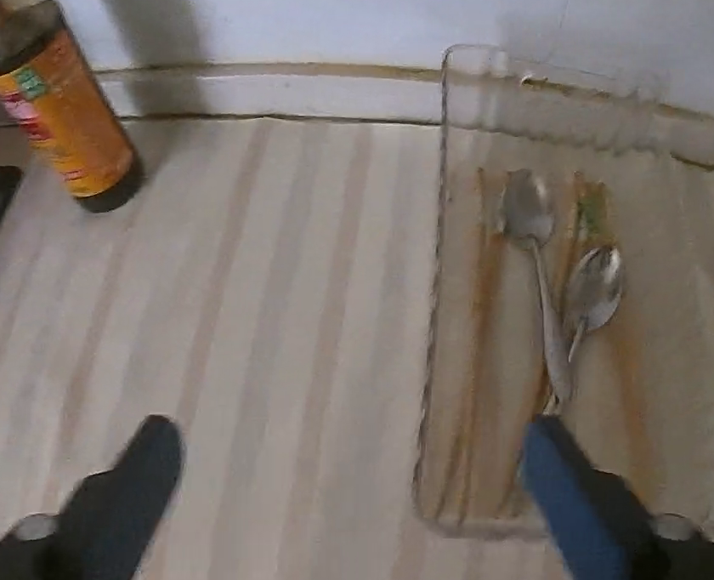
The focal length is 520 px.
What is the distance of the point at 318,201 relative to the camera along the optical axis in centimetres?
35.7

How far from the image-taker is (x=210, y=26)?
0.333 m

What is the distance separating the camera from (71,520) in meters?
0.070

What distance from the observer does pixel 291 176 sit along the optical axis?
367 millimetres

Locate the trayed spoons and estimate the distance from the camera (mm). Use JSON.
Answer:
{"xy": [595, 287], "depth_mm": 303}

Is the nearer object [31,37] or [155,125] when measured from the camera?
[31,37]

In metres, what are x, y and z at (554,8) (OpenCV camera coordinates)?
(0.128, -0.179, 0.282)

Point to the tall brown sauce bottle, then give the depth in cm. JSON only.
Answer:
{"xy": [53, 110], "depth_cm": 26.6}

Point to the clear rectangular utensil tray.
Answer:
[444, 230]

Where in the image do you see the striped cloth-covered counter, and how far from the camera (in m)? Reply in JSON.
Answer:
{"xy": [261, 298], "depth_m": 0.327}

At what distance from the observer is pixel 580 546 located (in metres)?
0.081

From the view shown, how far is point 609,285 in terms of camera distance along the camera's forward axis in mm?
299

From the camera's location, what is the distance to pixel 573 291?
31.1 centimetres

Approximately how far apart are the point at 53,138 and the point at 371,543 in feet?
1.019

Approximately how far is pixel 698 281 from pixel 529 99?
181mm

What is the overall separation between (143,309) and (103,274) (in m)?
0.047

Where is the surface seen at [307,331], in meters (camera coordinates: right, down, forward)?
(-0.030, 0.025, 0.316)

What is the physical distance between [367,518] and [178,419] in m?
0.125

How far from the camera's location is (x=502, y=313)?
313mm

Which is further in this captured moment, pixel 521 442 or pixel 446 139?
pixel 446 139

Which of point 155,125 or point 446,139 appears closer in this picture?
point 446,139
